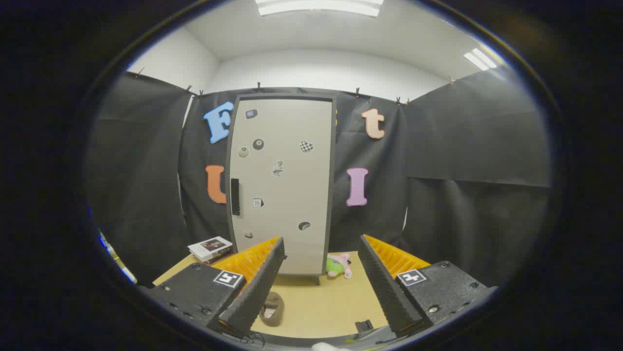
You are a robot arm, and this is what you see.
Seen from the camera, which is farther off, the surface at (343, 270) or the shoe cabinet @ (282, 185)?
surface at (343, 270)

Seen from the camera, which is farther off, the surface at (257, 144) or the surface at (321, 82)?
surface at (321, 82)

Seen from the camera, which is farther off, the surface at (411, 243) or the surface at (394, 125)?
surface at (394, 125)

